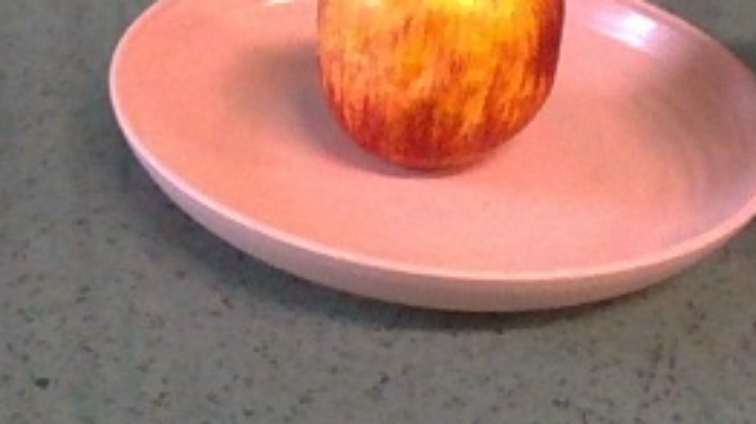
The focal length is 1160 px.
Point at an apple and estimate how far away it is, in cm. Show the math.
Pixel: (442, 12)
Edges: (318, 44), (558, 44)
Size in the image = 558 - 318 = 240 px
True size ≈ 6.5 cm
Depth = focal length · true size / size in the image = 1160 · 6.5 / 240 = 31.4 cm
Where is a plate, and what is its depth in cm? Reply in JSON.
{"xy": [647, 162], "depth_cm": 34.2}
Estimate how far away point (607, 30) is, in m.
0.389
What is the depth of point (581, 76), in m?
0.382
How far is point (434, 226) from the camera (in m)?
0.315
